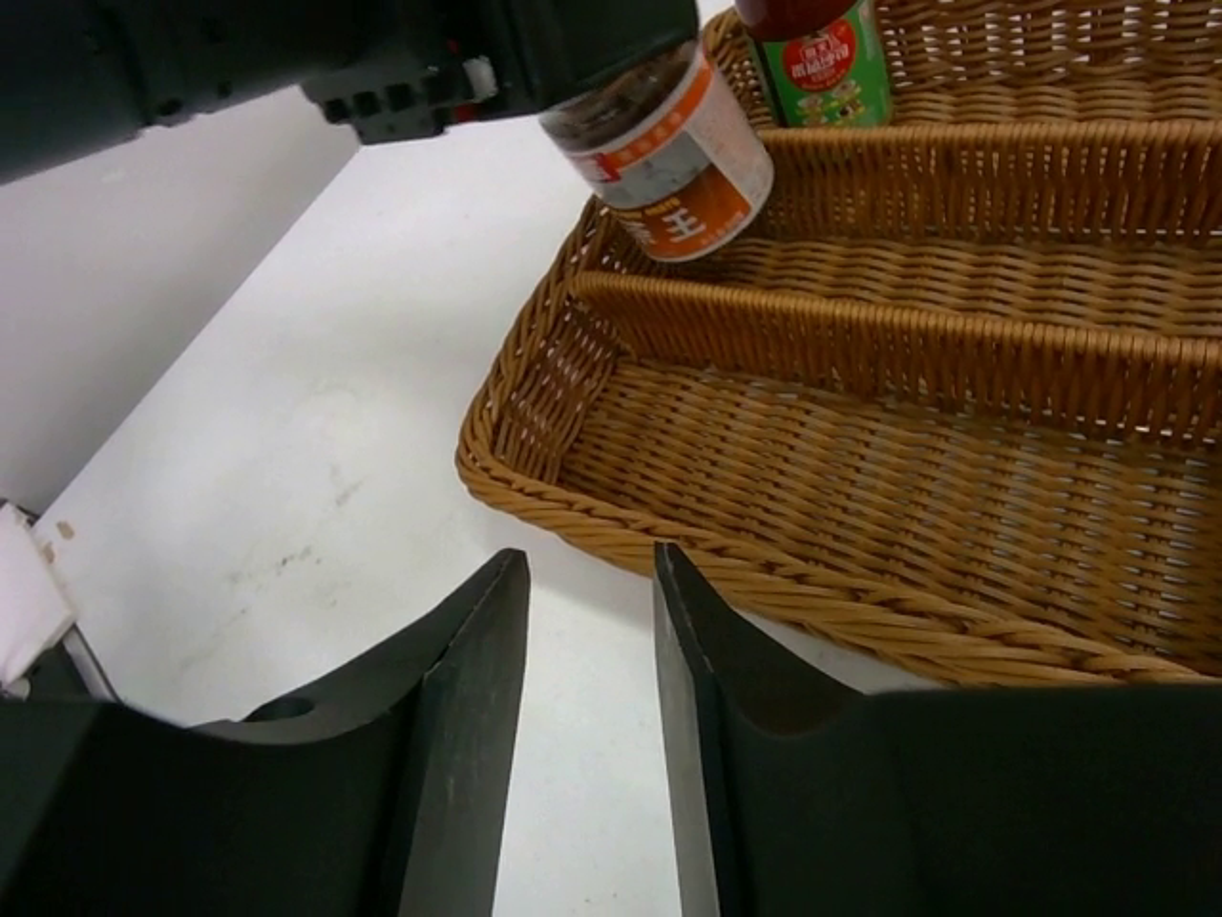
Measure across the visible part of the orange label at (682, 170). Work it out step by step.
True size ≈ 5.6 cm
Edge pixels: (620, 218), (746, 121)
Size in pixels = √((746 − 620)² + (218 − 121)²) = 159 px
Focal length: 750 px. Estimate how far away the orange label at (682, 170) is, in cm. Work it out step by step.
Depth = focal length × true size ÷ size in pixels = 750 × 5.6 ÷ 159 = 26.4 cm
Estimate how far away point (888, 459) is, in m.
0.280
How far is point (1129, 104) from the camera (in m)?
0.311
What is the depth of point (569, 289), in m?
0.325
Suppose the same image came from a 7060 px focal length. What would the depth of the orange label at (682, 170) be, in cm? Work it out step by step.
Depth = focal length × true size ÷ size in pixels = 7060 × 5.6 ÷ 159 = 248.7 cm
